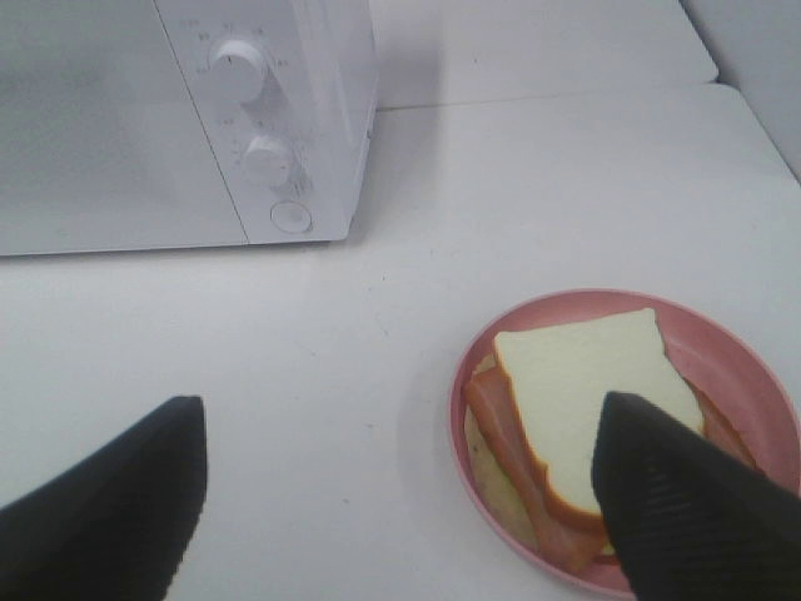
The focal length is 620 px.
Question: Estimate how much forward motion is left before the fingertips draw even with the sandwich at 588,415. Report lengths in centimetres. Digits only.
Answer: 22.1

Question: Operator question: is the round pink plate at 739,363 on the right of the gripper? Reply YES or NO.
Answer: YES

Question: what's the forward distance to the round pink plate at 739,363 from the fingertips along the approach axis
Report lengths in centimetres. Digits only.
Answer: 26.1

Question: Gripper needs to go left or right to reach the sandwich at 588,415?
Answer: right

